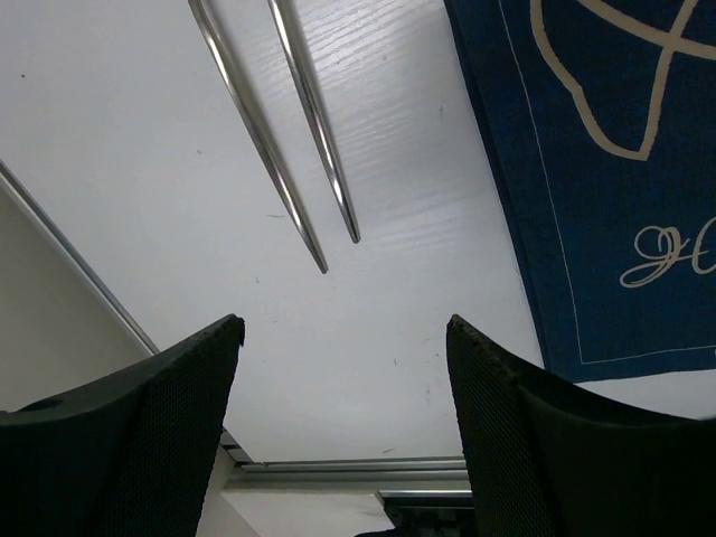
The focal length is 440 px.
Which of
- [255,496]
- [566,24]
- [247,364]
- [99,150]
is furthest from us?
[255,496]

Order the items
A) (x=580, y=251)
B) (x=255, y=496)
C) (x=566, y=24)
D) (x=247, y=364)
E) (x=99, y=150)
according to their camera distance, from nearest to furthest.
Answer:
1. (x=566, y=24)
2. (x=580, y=251)
3. (x=99, y=150)
4. (x=247, y=364)
5. (x=255, y=496)

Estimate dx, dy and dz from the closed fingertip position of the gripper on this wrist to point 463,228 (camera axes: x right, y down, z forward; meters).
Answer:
(0.065, -0.041, 0.094)

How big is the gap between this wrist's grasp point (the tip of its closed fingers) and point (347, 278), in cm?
13.5

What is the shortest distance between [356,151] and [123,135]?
14.4 cm

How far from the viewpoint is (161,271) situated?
1.055ft

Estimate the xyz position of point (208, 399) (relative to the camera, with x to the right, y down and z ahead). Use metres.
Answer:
(-0.041, 0.035, 0.119)

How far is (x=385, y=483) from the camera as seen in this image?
0.410 metres

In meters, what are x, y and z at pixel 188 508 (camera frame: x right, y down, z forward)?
(-0.041, 0.057, 0.106)

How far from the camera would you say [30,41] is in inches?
9.50

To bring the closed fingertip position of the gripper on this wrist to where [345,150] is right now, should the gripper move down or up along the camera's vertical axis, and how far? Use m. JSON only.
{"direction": "up", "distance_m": 0.082}

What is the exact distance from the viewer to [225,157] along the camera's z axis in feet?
0.832

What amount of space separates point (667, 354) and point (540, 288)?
8.6cm

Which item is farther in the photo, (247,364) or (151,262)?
(247,364)

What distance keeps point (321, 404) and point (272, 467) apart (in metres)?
0.139

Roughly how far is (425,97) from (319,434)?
0.303 metres

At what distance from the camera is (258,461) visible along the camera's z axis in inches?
17.79

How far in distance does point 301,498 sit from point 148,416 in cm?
42.3

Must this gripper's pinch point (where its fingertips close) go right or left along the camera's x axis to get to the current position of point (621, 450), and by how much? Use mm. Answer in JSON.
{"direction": "right", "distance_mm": 36}

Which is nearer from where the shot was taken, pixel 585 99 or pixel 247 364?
pixel 585 99

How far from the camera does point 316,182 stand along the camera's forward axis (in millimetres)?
249

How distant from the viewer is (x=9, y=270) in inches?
13.60

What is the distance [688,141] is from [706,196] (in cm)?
3.0

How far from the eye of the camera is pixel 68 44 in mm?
237

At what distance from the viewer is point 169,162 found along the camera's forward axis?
0.870 ft

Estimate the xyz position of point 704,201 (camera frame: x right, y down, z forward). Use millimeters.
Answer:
(161, -33, 203)

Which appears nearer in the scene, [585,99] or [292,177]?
[585,99]
